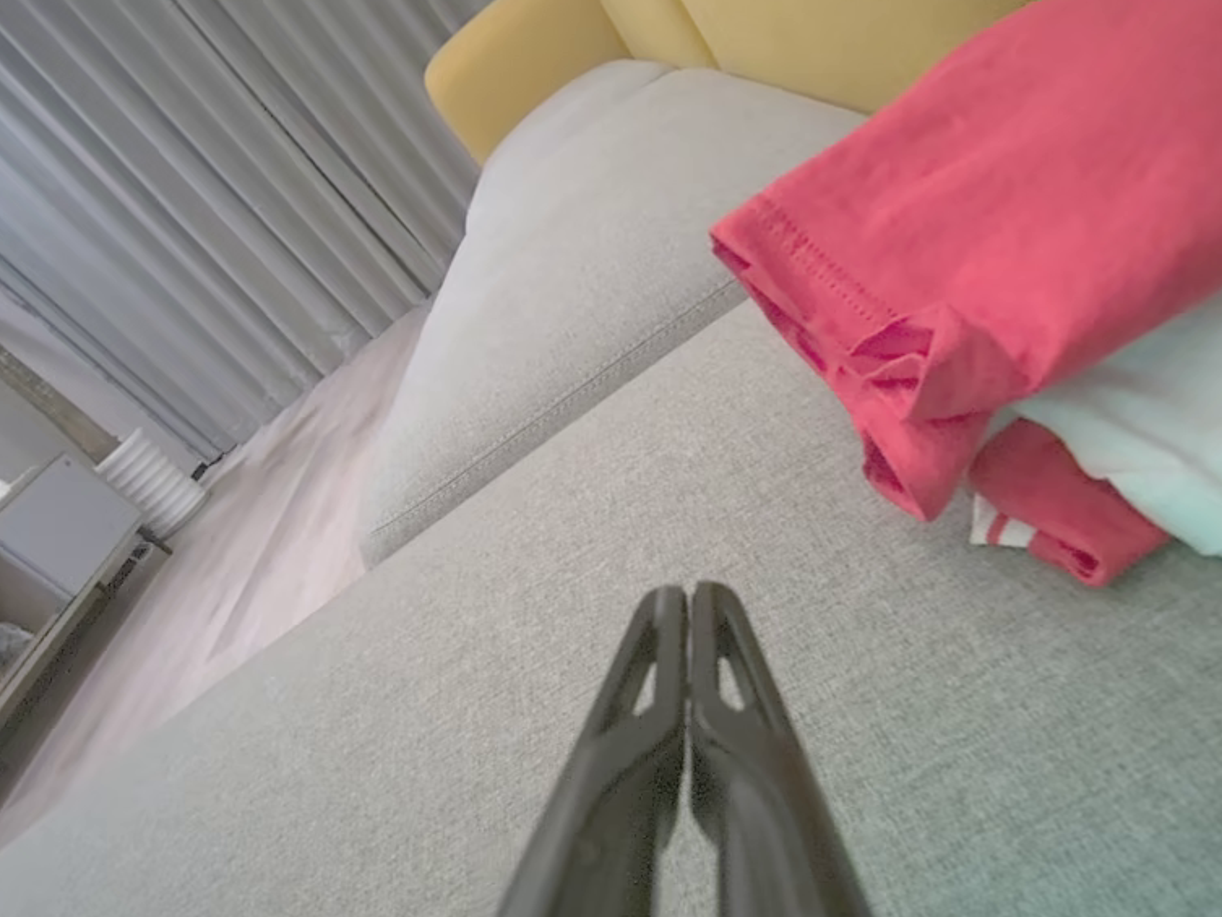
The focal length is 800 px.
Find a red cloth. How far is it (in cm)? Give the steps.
Position in the image: (1101, 536)
Opposite edges: (1027, 548), (1089, 477)
Size in the image = √((1089 − 1027)² + (548 − 477)²) = 94 px
True size ≈ 1.9 cm
Depth = focal length × true size ÷ size in the image = 800 × 1.9 ÷ 94 = 16.2 cm
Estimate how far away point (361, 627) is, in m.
0.371
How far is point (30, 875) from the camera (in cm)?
41.5
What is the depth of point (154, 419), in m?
3.651
